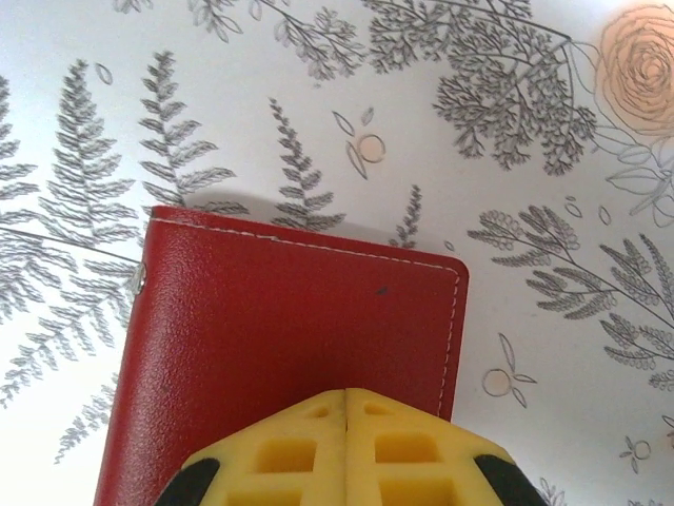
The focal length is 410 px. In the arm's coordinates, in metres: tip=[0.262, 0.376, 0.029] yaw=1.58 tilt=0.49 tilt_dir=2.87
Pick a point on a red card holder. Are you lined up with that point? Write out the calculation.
Red card holder: pixel (295, 316)
Where the gripper would land: (336, 390)
Offset right in the image ≈ -0.011 m
Offset up in the image ≈ 0.021 m
Image right, in the arm's axes = (cos(yaw), sin(yaw)) = (cos(1.58), sin(1.58)) = (-0.009, 1.000)
Image up, in the arm's axes = (-sin(yaw), cos(yaw)) = (-1.000, -0.009)
Move = offset right × image right + offset up × image up = -0.011 × (-0.009, 1.000) + 0.021 × (-1.000, -0.009) = (-0.021, -0.011) m
New position = tip + move = (0.262, 0.376) + (-0.021, -0.011) = (0.241, 0.365) m
Distance to move = √((-0.021)² + (-0.011)²) = 0.024 m
Lined up (within 0.02 m)? 0.024 ≥ 0.02, so no
